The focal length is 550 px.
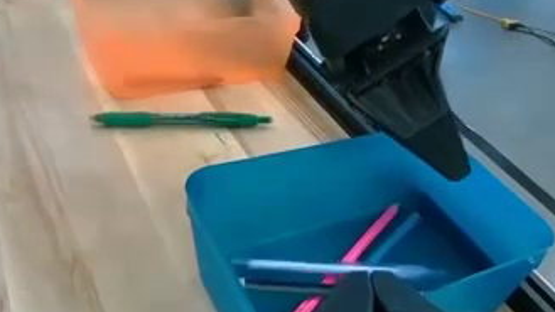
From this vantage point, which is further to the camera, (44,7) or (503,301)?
(44,7)

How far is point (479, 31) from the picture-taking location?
3098 mm

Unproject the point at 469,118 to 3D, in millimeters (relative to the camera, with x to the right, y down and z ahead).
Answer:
(821, -157, 2279)

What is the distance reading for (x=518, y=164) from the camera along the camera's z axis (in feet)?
6.752

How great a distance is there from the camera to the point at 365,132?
46.6 centimetres

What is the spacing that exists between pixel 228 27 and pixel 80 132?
5.96 inches

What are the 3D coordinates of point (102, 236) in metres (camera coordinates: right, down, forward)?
(-0.108, 0.051, 0.346)

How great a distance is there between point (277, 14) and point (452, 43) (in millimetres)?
2608

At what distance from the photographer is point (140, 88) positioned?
47.9 cm

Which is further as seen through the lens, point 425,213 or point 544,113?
point 544,113

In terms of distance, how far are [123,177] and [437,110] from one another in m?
0.220

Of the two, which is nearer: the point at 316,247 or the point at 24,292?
the point at 24,292

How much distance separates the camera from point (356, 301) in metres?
0.086

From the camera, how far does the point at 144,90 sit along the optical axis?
0.480 meters

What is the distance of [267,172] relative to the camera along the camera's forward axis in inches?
13.20

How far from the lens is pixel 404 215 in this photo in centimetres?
39.1

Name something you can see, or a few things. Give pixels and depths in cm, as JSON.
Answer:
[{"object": "pink pencil", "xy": [371, 233], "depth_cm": 36.9}]

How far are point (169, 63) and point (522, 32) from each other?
3.156 meters
